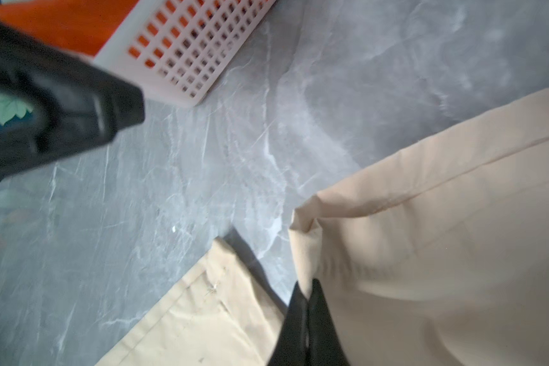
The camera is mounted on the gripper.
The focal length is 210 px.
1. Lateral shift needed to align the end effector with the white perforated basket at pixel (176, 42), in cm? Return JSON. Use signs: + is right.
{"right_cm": -10.5}
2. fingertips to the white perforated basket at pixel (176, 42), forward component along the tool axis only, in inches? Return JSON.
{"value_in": 5.5}
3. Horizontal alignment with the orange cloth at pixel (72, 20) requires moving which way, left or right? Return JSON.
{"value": "left"}
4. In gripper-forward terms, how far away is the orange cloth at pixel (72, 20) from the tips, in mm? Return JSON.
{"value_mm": 120}
